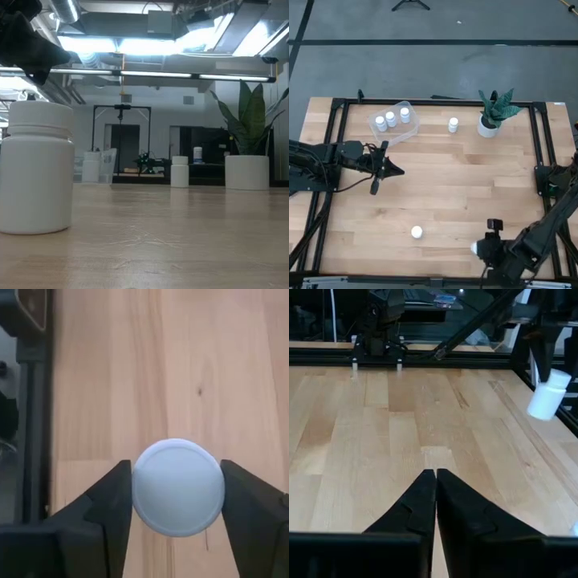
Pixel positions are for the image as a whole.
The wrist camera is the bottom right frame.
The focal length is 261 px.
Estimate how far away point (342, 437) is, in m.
0.415
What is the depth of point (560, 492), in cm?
34.7
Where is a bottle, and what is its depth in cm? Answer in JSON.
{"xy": [546, 393], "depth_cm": 38.1}
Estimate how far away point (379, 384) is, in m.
0.570
